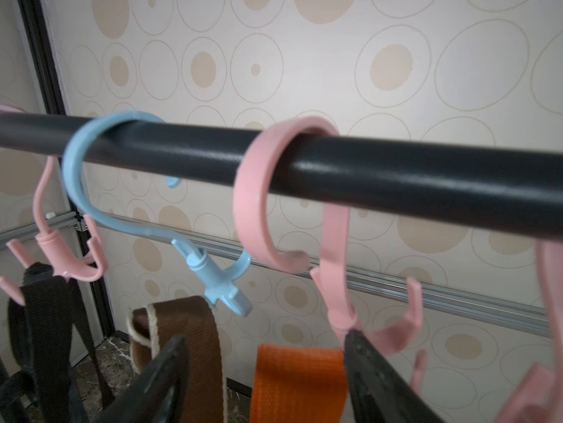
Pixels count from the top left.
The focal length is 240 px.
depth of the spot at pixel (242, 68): 43.0 cm
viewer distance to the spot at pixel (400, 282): 46.5 cm
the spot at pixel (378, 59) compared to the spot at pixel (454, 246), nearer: the spot at pixel (378, 59)
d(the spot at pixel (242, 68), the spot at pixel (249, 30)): 5.7 cm
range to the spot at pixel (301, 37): 38.9 cm
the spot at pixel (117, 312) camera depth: 80.7 cm
